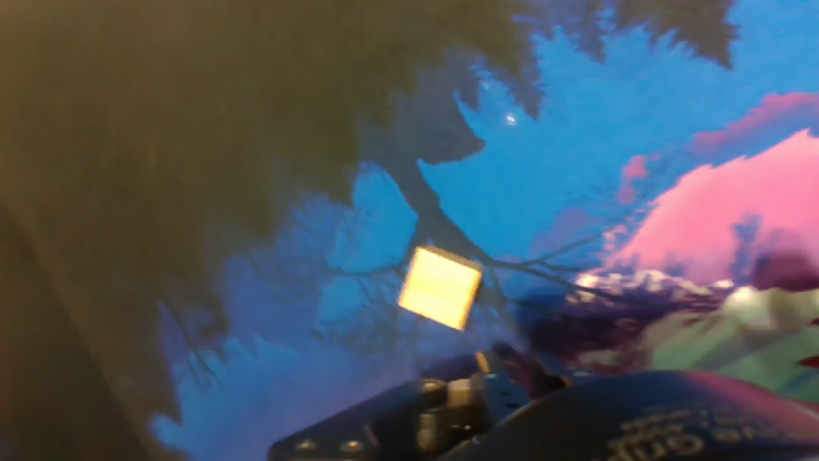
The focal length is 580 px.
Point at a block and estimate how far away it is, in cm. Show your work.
Pixel: (442, 282)
Edges: (407, 274), (474, 298)
Apparent size = sqrt((474 - 407)^2 + (298 - 274)^2) = 71 px
True size: about 3.3 cm
Depth = focal length * true size / apparent size = 580 * 3.3 / 71 = 27.0 cm
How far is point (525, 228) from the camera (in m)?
0.292
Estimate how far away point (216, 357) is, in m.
0.323
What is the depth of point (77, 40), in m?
0.326
